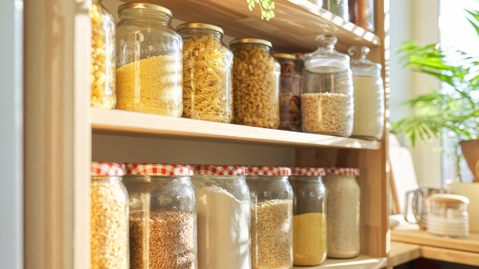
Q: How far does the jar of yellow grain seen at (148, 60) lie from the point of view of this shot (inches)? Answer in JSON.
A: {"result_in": 39.6}
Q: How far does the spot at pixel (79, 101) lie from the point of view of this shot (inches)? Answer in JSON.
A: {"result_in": 34.0}
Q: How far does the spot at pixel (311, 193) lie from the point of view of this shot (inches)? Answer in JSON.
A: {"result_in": 50.9}
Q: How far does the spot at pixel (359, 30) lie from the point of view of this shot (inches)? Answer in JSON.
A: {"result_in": 52.9}
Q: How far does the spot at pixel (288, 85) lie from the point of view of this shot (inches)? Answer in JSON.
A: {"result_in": 50.7}
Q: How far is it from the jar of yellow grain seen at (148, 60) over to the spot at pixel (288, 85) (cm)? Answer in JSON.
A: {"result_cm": 36.6}
